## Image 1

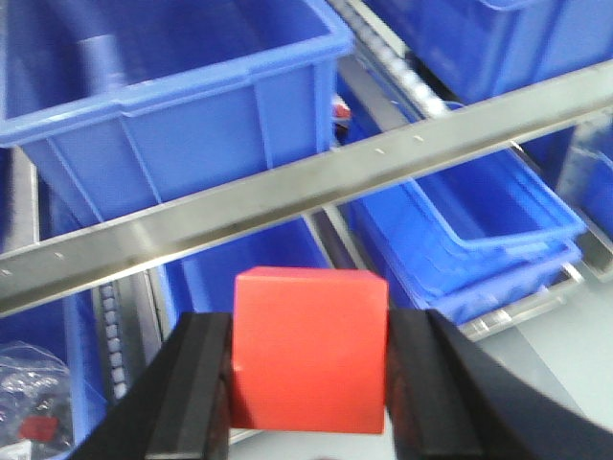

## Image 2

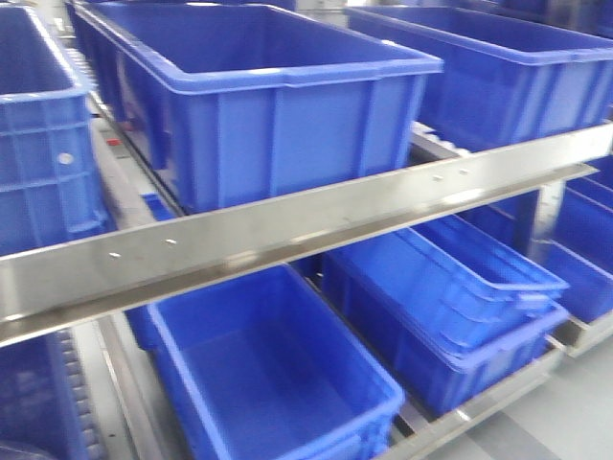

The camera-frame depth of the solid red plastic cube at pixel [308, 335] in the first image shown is 4 in.
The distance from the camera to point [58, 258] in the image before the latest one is 22 in.
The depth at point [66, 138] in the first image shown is 18 in.
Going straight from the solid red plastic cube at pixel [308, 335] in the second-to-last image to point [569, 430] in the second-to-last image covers 2 in.
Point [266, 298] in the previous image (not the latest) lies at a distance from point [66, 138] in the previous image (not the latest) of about 17 in.
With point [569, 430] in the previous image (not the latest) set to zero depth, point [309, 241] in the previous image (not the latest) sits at 41 in.
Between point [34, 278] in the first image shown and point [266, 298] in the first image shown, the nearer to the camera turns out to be point [266, 298] in the first image shown.
